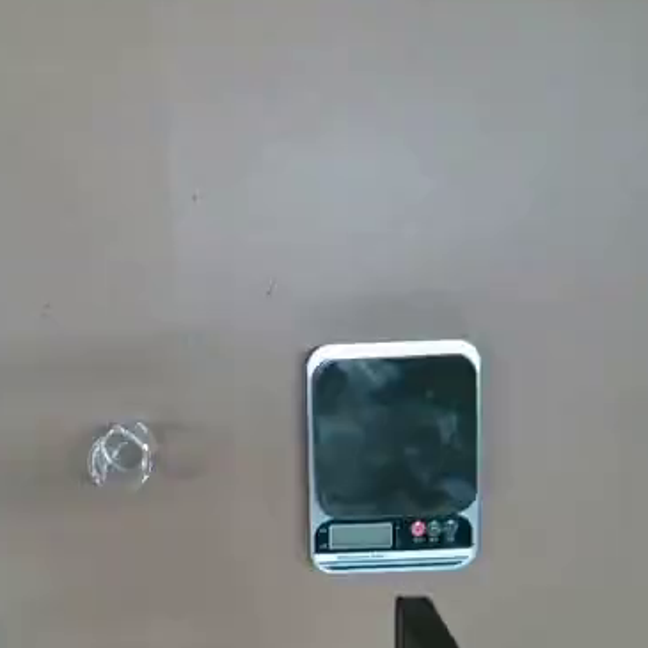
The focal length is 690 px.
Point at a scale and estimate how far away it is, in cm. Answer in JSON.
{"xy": [389, 407], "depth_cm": 57.2}
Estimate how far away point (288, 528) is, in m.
0.616
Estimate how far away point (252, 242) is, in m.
0.580
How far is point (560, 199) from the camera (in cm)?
57.6
